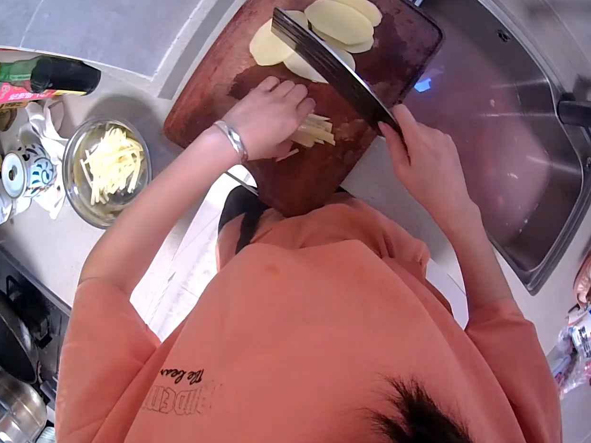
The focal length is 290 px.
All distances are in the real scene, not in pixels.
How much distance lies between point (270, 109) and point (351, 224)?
0.18m

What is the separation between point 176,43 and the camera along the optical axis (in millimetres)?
331

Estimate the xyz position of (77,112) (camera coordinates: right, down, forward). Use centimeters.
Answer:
(-38.4, -21.6, 39.6)

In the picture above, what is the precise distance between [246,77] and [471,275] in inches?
14.76

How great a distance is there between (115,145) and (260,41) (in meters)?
0.28

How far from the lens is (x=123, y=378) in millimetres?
184

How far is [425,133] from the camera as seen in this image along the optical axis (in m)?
0.25

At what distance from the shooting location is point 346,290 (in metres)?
0.24

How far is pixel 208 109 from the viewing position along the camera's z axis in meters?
0.38

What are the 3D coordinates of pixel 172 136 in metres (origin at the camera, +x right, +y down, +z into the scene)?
(-0.178, -0.131, 0.396)

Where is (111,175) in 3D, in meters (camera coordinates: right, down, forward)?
(-0.304, -0.086, 0.417)

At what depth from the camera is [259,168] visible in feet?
1.33

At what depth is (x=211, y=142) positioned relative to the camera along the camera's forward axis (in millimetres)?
279

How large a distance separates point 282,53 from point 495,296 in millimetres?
401

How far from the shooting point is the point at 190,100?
0.38 m

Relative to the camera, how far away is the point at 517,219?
599 mm
